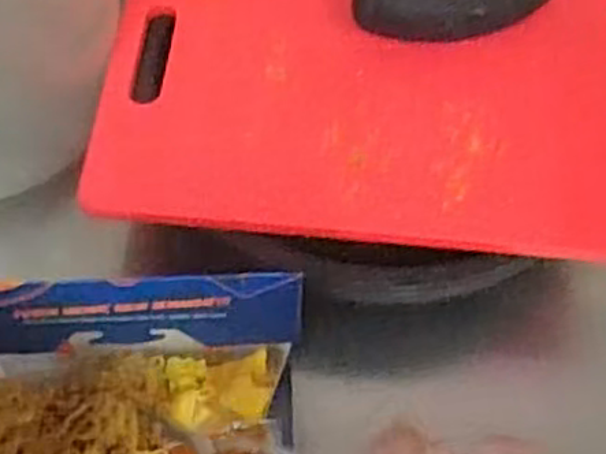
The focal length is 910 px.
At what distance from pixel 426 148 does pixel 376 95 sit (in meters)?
0.05

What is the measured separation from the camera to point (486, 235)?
0.53 meters

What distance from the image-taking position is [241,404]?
0.52 metres

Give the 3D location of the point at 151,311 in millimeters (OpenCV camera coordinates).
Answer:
(-75, 41, 456)

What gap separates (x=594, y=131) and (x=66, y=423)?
35.7 centimetres

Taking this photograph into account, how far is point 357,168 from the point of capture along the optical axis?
1.855 feet

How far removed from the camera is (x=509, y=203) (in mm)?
540

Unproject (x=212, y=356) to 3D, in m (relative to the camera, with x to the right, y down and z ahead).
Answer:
(-0.053, 0.076, 0.546)

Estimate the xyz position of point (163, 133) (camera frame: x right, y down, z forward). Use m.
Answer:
(-0.088, -0.059, 0.578)

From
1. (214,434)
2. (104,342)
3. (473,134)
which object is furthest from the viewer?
(473,134)

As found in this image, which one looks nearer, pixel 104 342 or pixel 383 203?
pixel 104 342

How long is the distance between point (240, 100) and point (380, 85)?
0.302 ft

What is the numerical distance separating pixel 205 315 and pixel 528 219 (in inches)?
7.95

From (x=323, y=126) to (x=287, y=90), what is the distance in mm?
36

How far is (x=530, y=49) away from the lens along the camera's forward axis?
600 millimetres

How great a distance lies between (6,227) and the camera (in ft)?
2.12

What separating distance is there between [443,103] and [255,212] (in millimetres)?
141

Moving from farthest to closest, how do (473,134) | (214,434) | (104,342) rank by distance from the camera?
(473,134), (214,434), (104,342)

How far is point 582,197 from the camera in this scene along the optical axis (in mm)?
539

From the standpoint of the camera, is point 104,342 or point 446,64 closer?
point 104,342

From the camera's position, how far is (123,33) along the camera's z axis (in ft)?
1.99

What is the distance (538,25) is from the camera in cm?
61.0
